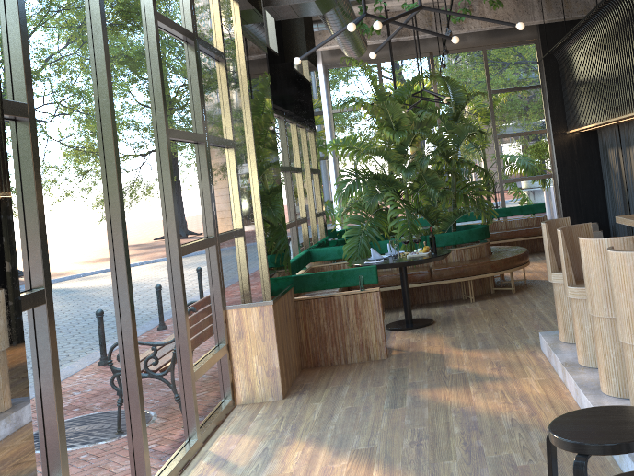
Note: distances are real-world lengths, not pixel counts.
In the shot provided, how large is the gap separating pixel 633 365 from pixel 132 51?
11.6 feet

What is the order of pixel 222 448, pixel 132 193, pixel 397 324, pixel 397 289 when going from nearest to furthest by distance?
pixel 132 193 → pixel 222 448 → pixel 397 324 → pixel 397 289

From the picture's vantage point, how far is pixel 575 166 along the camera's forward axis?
14.0 meters

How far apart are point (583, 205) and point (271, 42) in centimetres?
696

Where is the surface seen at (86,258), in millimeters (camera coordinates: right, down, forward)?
(-1161, 90, 4367)

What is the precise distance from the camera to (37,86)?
3.96 m

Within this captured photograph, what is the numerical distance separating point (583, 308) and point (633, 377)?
149 cm

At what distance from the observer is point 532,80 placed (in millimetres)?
14227

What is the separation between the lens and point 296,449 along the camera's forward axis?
5442 mm

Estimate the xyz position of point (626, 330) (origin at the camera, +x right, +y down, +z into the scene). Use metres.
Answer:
(1.59, 0.48, 4.16)

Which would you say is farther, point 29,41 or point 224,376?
point 224,376

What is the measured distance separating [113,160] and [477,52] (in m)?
10.8

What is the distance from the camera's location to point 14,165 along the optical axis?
146 inches

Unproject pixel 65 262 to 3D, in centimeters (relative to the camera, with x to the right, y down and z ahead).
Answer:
(-119, 11, 414)

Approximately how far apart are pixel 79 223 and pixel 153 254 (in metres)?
1.08

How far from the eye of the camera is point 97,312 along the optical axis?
446 cm

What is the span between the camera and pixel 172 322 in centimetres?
564

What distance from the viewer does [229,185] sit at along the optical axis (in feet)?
21.9

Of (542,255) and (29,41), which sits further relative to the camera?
(542,255)

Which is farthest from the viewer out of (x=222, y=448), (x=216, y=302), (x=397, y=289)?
(x=397, y=289)

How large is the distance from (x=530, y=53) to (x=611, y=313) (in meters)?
10.3

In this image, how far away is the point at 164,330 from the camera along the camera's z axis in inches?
215
